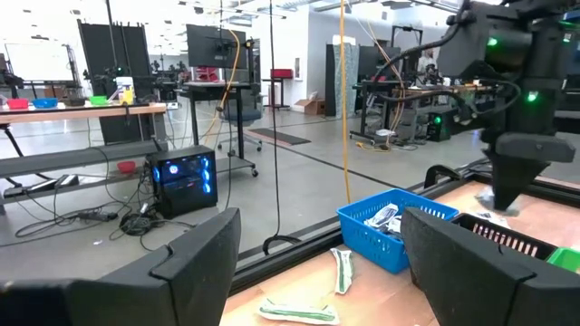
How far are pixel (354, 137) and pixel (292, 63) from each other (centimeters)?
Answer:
218.6 cm.
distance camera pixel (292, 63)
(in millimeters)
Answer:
5592 mm.
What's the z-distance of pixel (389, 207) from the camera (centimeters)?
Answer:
44.8 cm.
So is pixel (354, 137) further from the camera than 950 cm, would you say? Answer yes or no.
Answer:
No.
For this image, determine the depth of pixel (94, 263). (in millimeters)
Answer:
1656 mm.
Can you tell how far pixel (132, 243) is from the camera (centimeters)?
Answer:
187.0 cm.
